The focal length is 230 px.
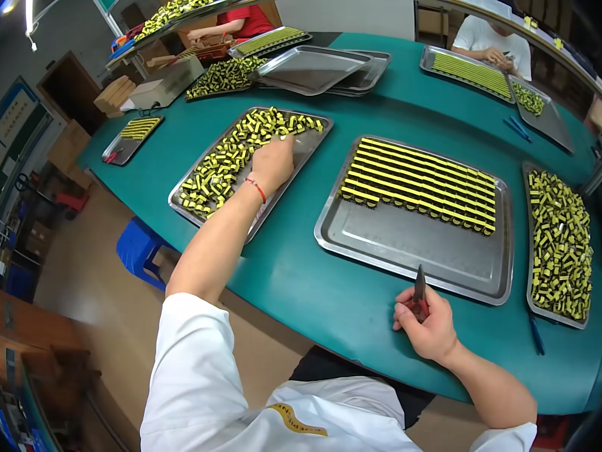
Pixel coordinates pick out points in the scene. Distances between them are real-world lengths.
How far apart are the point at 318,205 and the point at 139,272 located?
3.244 feet

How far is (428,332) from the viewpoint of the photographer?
0.25m

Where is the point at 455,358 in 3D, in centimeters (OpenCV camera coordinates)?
(21.5, 18.2, 22.7)

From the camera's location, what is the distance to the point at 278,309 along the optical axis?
1.187 ft

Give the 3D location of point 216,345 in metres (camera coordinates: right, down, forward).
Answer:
(-0.095, 0.137, 0.227)

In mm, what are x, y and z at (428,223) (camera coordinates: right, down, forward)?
(239, -3, 387)

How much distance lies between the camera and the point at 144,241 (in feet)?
3.10

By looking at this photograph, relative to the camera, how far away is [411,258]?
0.36m

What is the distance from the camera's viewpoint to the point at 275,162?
41.3 centimetres

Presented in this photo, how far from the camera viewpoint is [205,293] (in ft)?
0.94

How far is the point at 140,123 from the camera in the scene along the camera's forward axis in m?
0.81

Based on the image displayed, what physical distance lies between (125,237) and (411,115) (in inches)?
55.44

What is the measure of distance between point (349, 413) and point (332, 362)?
0.500ft

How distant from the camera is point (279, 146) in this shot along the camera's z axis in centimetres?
43.0

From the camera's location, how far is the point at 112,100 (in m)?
0.91

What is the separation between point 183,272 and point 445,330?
0.36 metres

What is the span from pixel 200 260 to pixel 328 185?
0.981 feet
